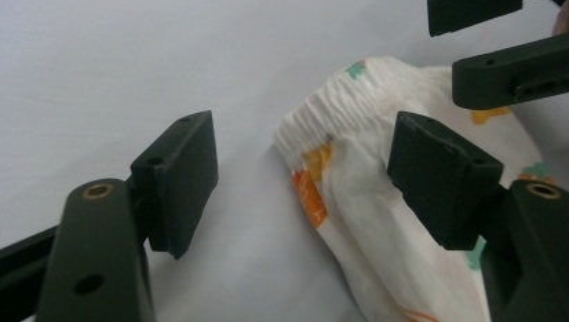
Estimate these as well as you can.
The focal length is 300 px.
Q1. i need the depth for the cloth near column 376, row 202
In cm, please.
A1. It's roughly 10.1 centimeters from the lens.

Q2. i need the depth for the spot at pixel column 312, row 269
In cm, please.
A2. It's roughly 12.3 centimeters from the lens.

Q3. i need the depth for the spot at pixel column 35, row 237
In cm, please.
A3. It's roughly 6.7 centimeters from the lens.

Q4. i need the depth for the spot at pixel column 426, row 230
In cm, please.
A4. It's roughly 10.1 centimeters from the lens.

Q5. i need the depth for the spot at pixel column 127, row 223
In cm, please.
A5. It's roughly 6.3 centimeters from the lens.

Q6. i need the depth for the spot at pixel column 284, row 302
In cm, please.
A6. It's roughly 11.5 centimeters from the lens.

